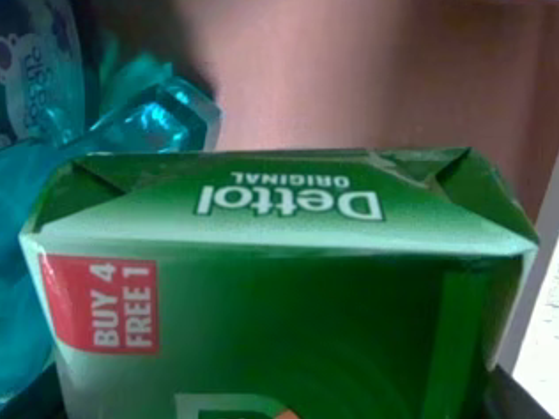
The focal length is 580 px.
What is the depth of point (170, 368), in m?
0.061
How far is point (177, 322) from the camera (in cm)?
5.8
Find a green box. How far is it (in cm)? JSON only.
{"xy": [280, 285], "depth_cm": 5.7}
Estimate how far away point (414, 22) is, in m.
0.193
